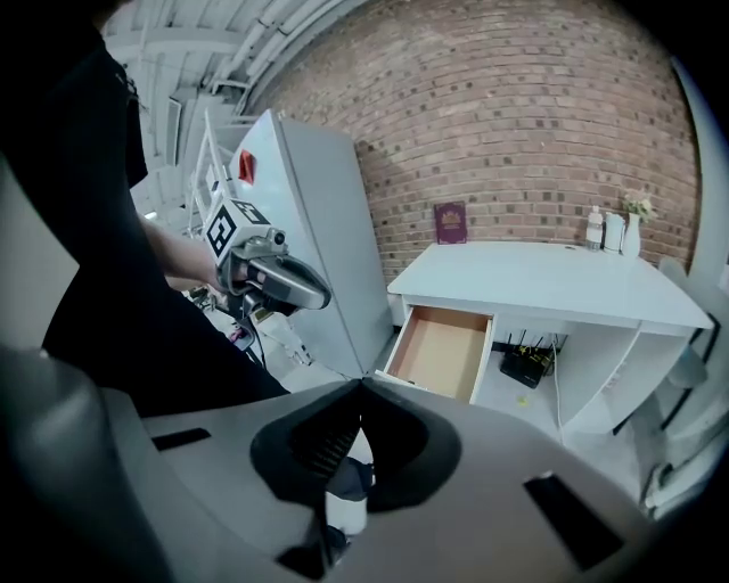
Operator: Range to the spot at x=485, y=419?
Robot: Roughly 5.1 centimeters from the viewpoint.
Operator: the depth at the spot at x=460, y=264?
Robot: Depth: 62.9 centimeters.
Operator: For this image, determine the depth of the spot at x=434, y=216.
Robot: 89.8 centimeters from the camera.
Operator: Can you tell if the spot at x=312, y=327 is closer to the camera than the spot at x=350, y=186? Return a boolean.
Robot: false
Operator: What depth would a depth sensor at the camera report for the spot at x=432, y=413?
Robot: It's 6.2 centimeters away.
